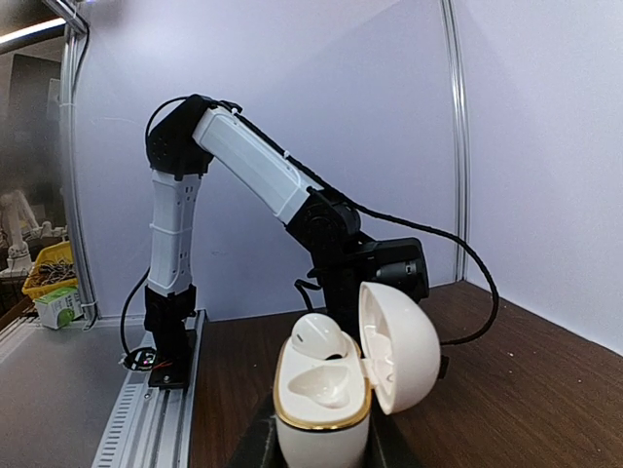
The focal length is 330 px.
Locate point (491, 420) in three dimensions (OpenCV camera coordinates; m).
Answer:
(0.230, 0.249, 0.344)

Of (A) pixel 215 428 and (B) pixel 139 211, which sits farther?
(B) pixel 139 211

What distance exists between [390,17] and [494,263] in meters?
0.720

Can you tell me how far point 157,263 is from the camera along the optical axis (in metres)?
0.475

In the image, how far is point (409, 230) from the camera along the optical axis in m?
0.861

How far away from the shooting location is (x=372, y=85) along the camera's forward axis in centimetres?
77.2

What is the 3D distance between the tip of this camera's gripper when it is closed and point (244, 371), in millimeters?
469

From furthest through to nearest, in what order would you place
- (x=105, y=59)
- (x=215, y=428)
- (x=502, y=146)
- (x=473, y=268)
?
(x=473, y=268) > (x=502, y=146) > (x=105, y=59) > (x=215, y=428)

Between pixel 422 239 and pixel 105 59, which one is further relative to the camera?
pixel 422 239

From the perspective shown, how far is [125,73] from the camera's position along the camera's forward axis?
2.022ft

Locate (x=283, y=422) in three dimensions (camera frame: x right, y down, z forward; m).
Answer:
(-0.007, 0.041, 0.063)

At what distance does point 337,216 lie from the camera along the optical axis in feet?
1.155

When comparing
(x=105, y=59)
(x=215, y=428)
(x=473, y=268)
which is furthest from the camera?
(x=473, y=268)

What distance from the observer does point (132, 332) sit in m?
0.627

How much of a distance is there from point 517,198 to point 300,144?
1.761 ft

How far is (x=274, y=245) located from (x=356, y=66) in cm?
48.5

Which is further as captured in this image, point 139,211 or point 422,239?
point 422,239

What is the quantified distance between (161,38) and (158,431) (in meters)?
0.780

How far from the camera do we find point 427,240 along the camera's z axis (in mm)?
886

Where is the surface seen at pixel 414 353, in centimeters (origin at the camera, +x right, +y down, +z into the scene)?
(2.0, 2.5, 6.4)

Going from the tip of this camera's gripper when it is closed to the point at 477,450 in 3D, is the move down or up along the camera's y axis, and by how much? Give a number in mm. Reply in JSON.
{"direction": "down", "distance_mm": 204}

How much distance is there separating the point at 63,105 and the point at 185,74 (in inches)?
12.10

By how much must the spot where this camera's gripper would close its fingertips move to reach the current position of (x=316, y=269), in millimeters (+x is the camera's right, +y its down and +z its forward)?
(-1, -11, 290)

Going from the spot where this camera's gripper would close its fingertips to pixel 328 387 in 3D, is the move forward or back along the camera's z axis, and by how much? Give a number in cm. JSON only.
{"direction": "back", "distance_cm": 2.1}

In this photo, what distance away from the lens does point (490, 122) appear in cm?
74.3

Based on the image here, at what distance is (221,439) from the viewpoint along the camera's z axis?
352 millimetres

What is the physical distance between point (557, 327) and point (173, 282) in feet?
2.421
